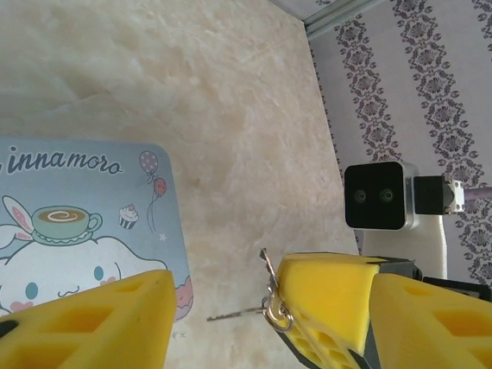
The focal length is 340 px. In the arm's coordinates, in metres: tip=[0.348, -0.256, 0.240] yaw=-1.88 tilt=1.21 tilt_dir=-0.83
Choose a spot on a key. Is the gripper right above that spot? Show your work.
Key: pixel (235, 314)
Spot straight below the gripper: left of the image
Offset right in the image ≈ 0.218 m
Offset up in the image ≈ 0.016 m
Image right, in the arm's axes = (cos(yaw), sin(yaw)) = (cos(-1.88), sin(-1.88)) = (-0.304, -0.953)
Image up, in the arm's axes = (-sin(yaw), cos(yaw)) = (0.953, -0.304)
Move = offset right × image right + offset up × image up = 0.218 × (-0.304, -0.953) + 0.016 × (0.953, -0.304) = (-0.051, -0.213) m
Goal = tip + move = (0.348, -0.256) + (-0.051, -0.213) = (0.297, -0.469) m
Length of the move = √((-0.051)² + (-0.213)²) = 0.219 m
Lined up (within 0.02 m)? 0.219 ≥ 0.02, so no
